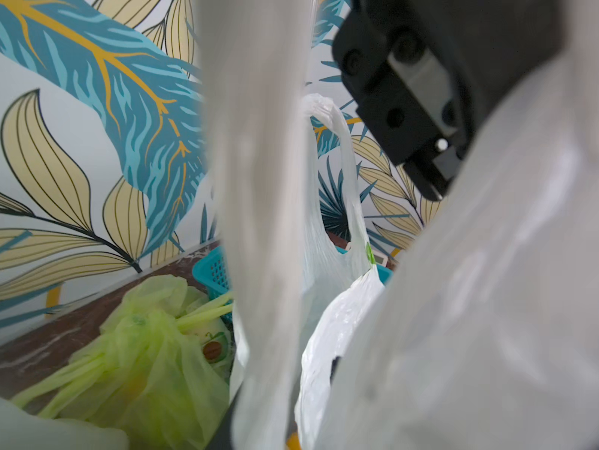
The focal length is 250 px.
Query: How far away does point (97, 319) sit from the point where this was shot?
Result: About 17.7 in
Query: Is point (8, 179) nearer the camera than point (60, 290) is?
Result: Yes
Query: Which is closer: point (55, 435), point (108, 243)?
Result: Point (55, 435)
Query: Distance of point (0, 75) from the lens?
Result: About 12.6 in
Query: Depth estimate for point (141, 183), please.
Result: About 20.6 in
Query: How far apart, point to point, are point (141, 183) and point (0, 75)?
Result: About 9.1 in
